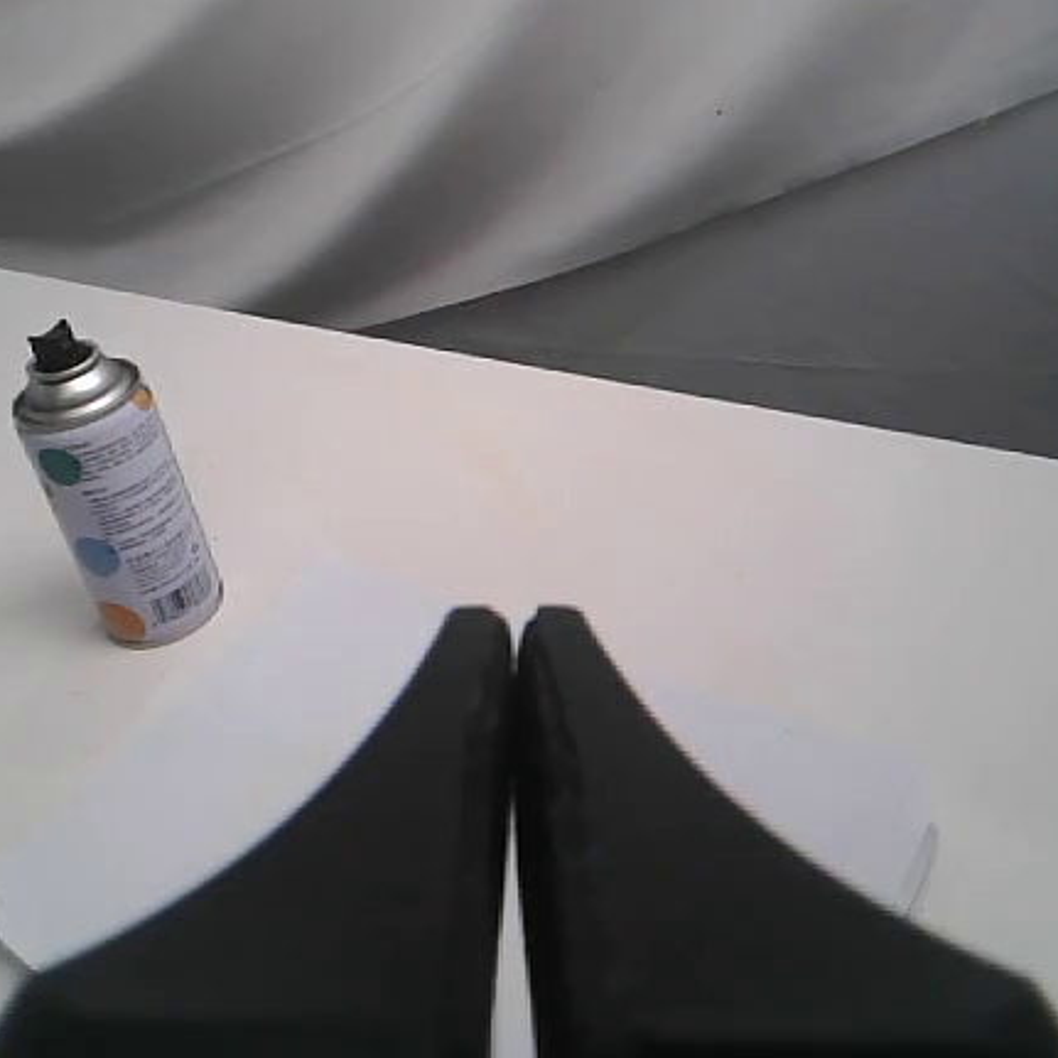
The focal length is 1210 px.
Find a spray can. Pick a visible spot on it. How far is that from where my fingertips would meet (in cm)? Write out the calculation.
Where the fingertips would meet: at (512, 760), depth: about 12.0 cm
Spray can: at (87, 413), depth: about 51.3 cm
Forward = object depth - fingertip depth = 51.3 - 12.0 = 39.3 cm
Right of the fingertips: about -17.5 cm
Down from the fingertips: about -3.7 cm
Straight-line distance = sqrt(forward^2 + right^2 + down^2) = sqrt(39.3^2 + (-17.5)^2 + (-3.7)^2) = 43.2 cm
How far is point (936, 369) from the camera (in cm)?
90.7
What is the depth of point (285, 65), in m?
1.009
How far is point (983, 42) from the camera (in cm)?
75.2
